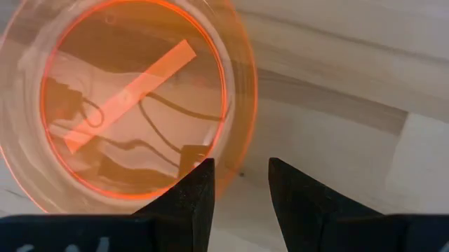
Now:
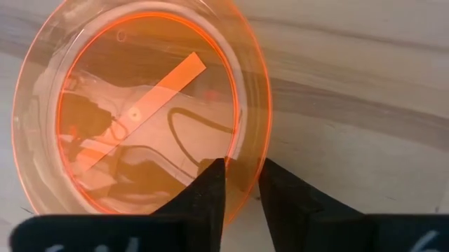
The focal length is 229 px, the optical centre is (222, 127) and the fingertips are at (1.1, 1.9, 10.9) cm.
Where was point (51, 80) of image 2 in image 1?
[35, 60]
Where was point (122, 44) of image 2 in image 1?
[110, 27]
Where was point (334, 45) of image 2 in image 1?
[311, 41]
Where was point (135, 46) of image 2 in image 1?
[124, 30]
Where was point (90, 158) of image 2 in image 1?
[76, 142]
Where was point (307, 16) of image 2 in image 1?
[290, 14]
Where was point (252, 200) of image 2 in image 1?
[235, 178]
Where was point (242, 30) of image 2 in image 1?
[232, 22]
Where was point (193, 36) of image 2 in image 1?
[184, 23]
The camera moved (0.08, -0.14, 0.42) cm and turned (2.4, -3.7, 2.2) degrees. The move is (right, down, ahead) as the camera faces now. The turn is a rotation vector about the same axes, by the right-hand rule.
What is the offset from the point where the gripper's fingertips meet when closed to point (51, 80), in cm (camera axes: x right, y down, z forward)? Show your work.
Same point in image 1: (35, 60)
Lens distortion: small
With the camera's turn undone = (35, 60) rotated by (-2.4, 3.7, -2.2) degrees = (58, 80)
Parallax in x = 58 - 51 = 7 px, too small to triangulate
Estimated depth ≈ 15.2 cm
Right of the camera ≈ -11.5 cm
Down from the camera ≈ -3.2 cm
Offset = (right, down, depth) - fingertips = (-11.5, -3.2, 15.2) - (1.1, 1.9, 10.9) = (-12.6, -5.1, 4.3) cm
Between the fingers? no
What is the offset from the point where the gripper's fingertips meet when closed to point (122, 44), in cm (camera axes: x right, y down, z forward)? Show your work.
Same point in image 1: (110, 27)
Lens distortion: small
With the camera's turn undone = (110, 27) rotated by (-2.4, 3.7, -2.2) degrees = (126, 45)
Parallax in x = 126 - 122 = 4 px, too small to triangulate
Estimated depth ≈ 13.6 cm
Right of the camera = (x - centre x) · depth / focal length = (122 - 222) · 13.6 / 229 = -5.9 cm
Down from the camera = (y - centre y) · depth / focal length = (44 - 127) · 13.6 / 229 = -4.9 cm
Offset = (right, down, depth) - fingertips = (-5.9, -4.9, 13.6) - (1.1, 1.9, 10.9) = (-7.0, -6.8, 2.7) cm
Between the fingers? no
